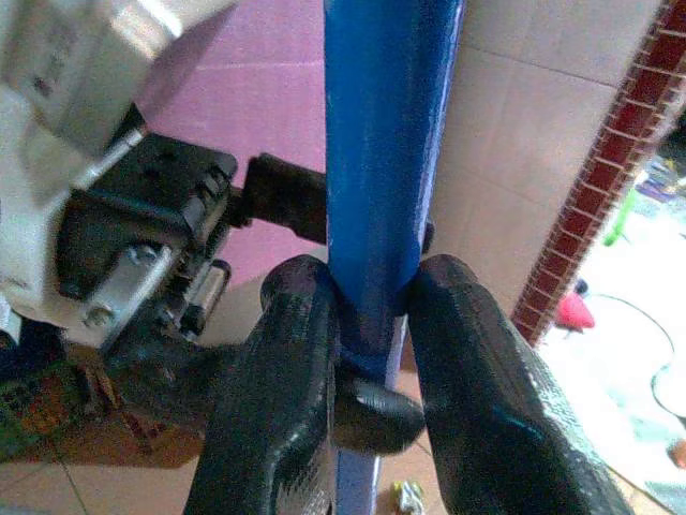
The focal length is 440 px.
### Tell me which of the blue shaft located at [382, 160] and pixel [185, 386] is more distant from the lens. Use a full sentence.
Between the blue shaft located at [382, 160] and pixel [185, 386], the greater distance from the camera belongs to pixel [185, 386].

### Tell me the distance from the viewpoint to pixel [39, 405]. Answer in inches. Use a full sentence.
Measured from the camera, pixel [39, 405] is 33.4 inches away.

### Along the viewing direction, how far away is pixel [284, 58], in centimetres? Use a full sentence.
Relative to the camera, pixel [284, 58] sits at a depth of 55.0 centimetres.

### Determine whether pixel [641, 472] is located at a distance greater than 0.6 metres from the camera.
yes

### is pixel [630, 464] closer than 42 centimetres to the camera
no

